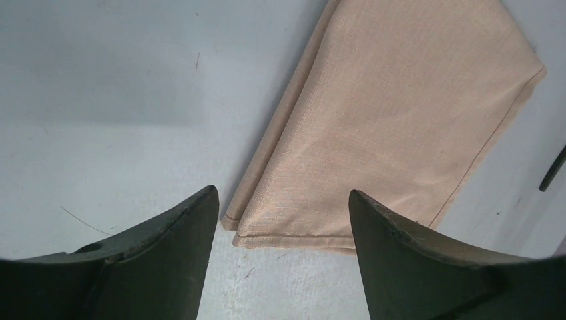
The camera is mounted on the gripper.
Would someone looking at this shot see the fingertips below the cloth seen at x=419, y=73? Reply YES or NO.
YES

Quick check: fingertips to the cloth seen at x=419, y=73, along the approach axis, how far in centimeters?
12

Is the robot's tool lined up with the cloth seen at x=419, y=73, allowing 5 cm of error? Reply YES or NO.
NO

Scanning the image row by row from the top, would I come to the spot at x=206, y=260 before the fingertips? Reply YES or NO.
NO

